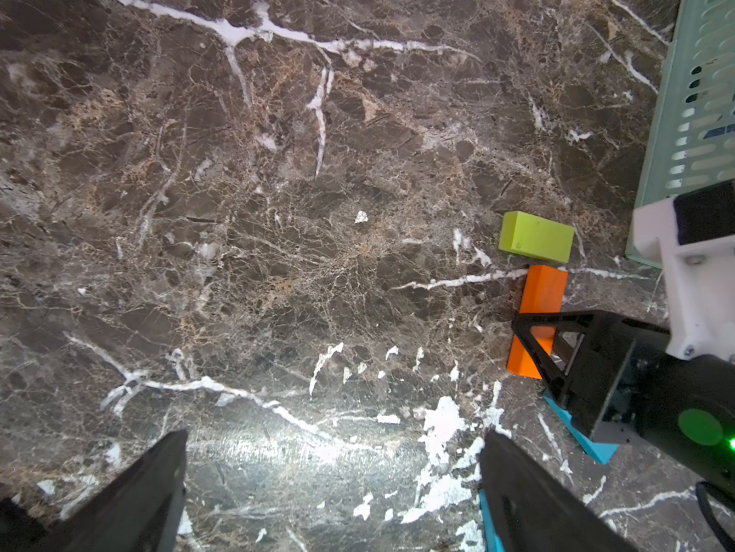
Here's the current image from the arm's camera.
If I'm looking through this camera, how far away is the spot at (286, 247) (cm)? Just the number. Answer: 21.5
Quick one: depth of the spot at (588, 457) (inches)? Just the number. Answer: 13.1
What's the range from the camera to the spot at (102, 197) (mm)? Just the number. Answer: 173
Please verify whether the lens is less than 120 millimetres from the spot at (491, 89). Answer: No.
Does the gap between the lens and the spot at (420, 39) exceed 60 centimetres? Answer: No.
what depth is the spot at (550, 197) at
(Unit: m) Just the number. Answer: 0.295
